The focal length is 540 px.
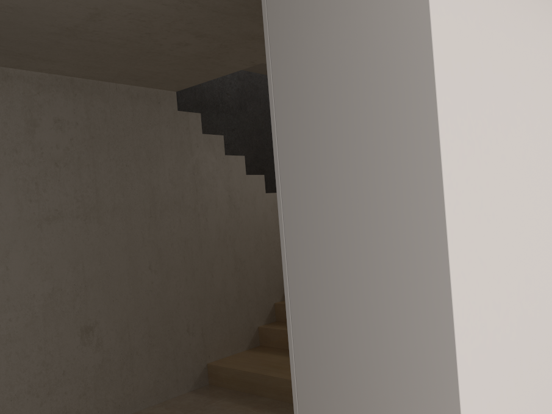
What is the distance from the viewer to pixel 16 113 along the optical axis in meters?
3.58

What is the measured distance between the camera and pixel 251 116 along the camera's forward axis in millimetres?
6378

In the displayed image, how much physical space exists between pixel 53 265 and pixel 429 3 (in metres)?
3.10

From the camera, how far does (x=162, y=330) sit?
4302mm

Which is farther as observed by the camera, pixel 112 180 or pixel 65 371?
pixel 112 180

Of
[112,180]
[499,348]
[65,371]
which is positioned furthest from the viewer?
[112,180]

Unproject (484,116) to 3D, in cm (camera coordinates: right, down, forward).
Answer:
(65, -28, 169)

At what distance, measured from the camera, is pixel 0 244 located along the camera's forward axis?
3.45 metres

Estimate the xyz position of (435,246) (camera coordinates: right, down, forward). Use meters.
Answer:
(0.43, 0.11, 1.47)

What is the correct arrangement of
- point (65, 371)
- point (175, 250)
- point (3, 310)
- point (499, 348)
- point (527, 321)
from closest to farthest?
point (499, 348) → point (527, 321) → point (3, 310) → point (65, 371) → point (175, 250)

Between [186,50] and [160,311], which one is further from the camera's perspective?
[160,311]

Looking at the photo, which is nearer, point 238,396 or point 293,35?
point 293,35

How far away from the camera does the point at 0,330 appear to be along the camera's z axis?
3.41m

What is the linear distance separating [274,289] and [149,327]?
4.79 ft

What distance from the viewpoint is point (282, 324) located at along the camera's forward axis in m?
5.11

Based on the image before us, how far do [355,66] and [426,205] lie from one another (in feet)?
1.53

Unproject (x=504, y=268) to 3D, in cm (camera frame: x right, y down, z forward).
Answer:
(74, 20, 174)

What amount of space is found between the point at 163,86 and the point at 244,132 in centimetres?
198

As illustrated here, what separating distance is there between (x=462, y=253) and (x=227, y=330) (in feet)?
11.7

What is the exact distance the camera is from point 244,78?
20.8 feet

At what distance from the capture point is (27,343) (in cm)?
353

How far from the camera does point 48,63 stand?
11.6 feet

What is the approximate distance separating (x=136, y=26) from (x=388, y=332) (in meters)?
2.24
